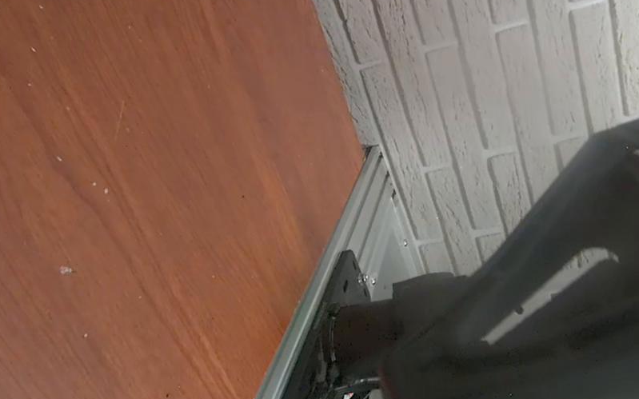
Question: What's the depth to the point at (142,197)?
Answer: The point at (142,197) sits about 341 millimeters away.

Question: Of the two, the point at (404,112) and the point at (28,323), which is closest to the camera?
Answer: The point at (28,323) is nearer.

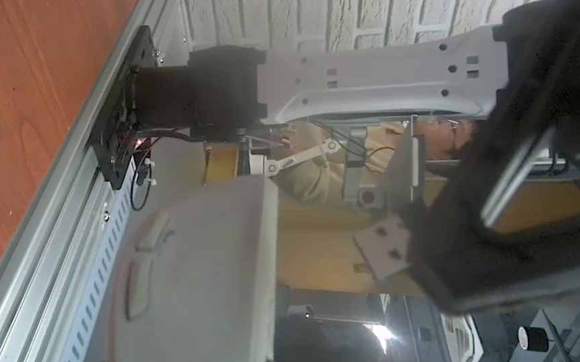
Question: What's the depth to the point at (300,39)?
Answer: The point at (300,39) sits about 767 millimeters away.

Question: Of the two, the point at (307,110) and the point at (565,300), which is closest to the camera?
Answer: The point at (565,300) is nearer.

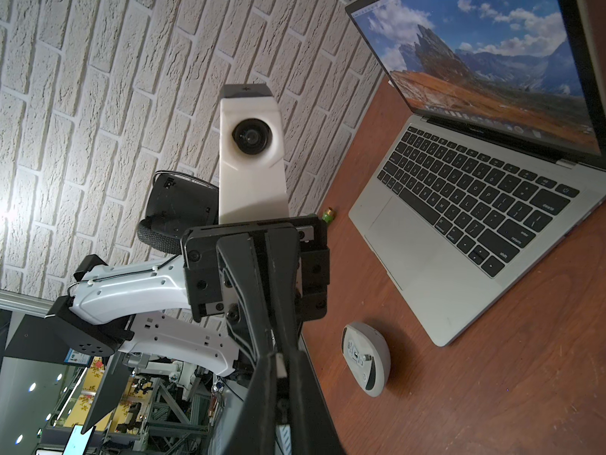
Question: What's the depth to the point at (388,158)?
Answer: The point at (388,158) sits about 506 millimeters away.

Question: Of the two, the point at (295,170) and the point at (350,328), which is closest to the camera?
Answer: The point at (350,328) is nearer.

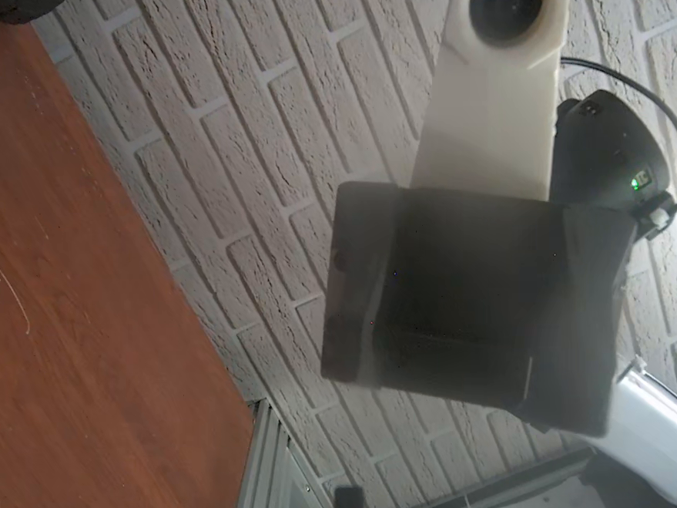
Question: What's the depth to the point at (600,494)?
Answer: The point at (600,494) sits about 436 millimeters away.

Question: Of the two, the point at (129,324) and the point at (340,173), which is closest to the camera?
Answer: The point at (129,324) is nearer.

